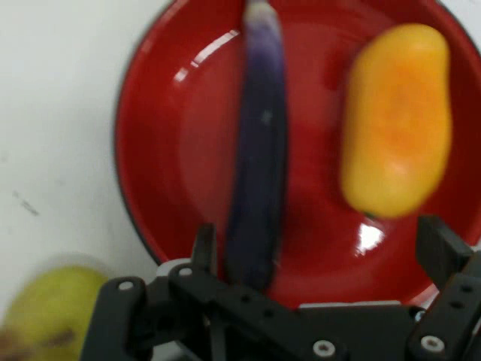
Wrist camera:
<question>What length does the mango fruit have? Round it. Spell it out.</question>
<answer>Eleven centimetres</answer>
